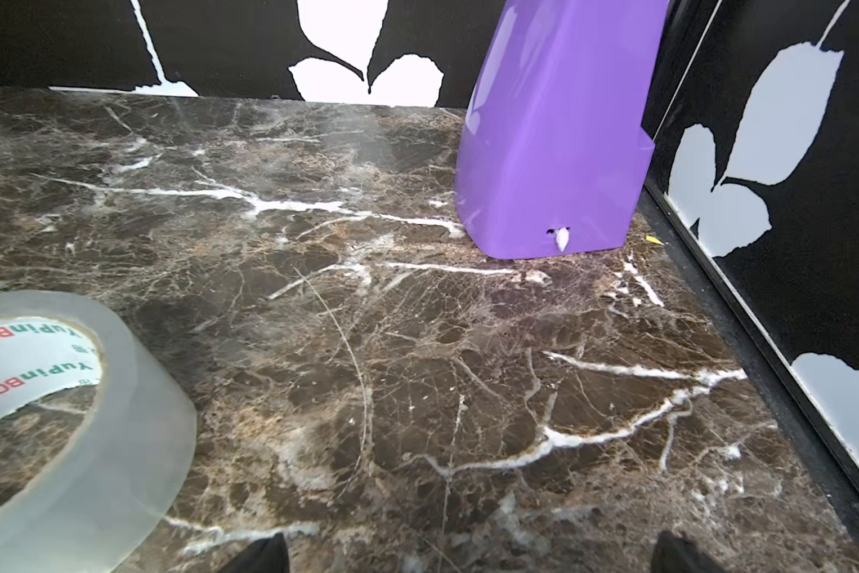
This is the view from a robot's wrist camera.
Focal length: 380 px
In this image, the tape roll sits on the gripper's left.
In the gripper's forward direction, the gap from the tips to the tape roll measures 6.5 cm.
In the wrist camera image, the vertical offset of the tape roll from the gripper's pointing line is 1.9 cm up.
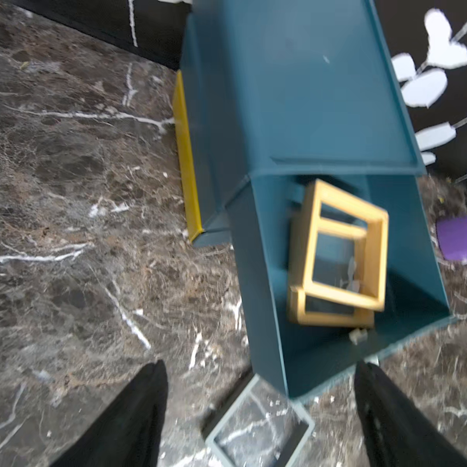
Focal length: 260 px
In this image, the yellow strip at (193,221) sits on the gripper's left.
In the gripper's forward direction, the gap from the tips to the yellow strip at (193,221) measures 22.1 cm.
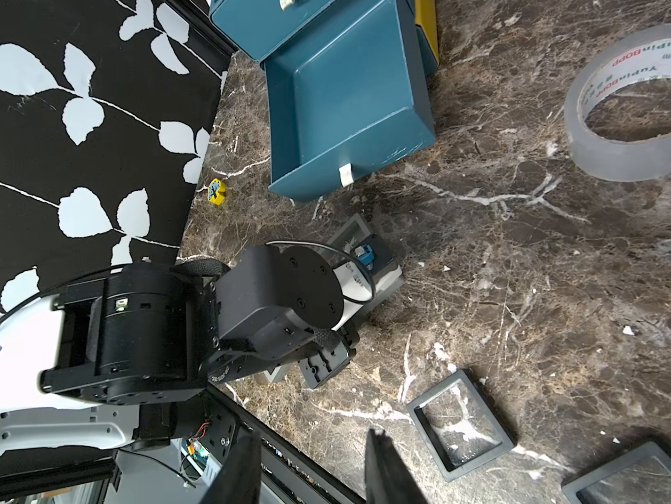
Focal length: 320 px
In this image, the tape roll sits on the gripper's right.
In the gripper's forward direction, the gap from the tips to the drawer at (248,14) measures 36.9 cm.
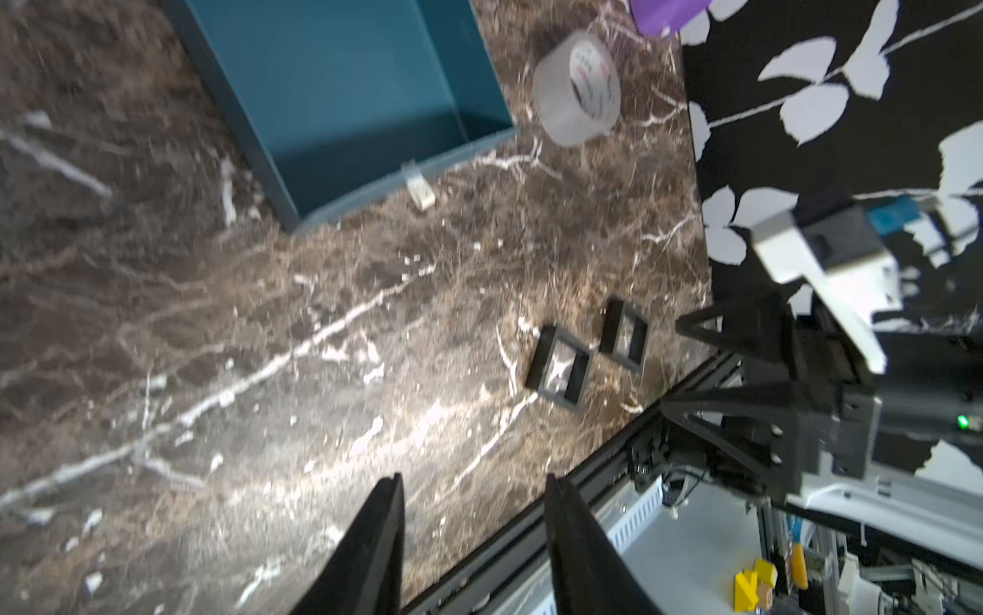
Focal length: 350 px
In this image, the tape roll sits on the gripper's right.
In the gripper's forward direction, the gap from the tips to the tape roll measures 41.1 cm.
